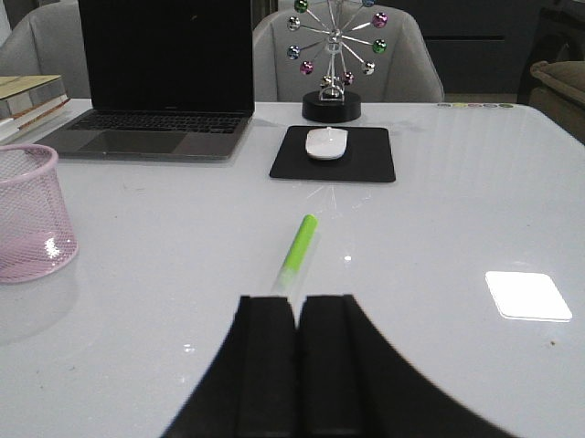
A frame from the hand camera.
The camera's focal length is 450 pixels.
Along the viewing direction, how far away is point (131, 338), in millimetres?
344 mm
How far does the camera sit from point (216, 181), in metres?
0.58 m
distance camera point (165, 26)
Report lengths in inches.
30 in
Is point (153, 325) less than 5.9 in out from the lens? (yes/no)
no
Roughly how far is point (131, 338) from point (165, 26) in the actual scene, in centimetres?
60 cm
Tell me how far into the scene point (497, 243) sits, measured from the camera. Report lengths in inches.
18 in
